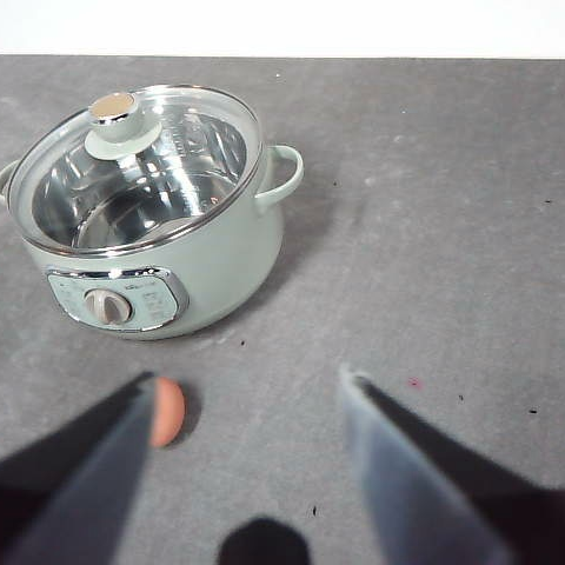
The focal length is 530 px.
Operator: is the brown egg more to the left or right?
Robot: left
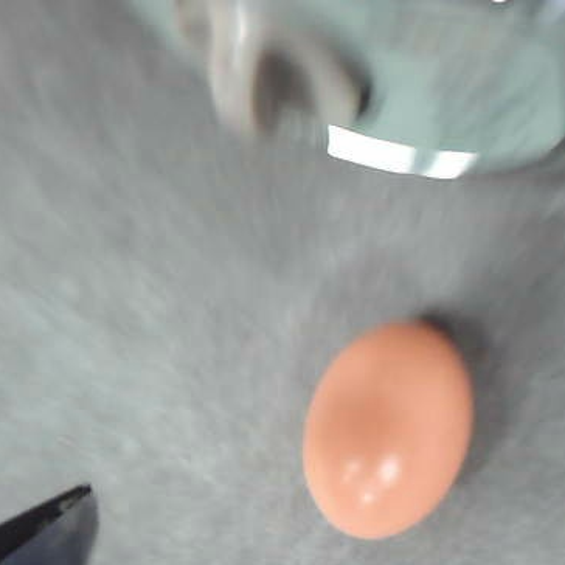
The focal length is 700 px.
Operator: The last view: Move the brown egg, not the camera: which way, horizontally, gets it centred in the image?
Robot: left
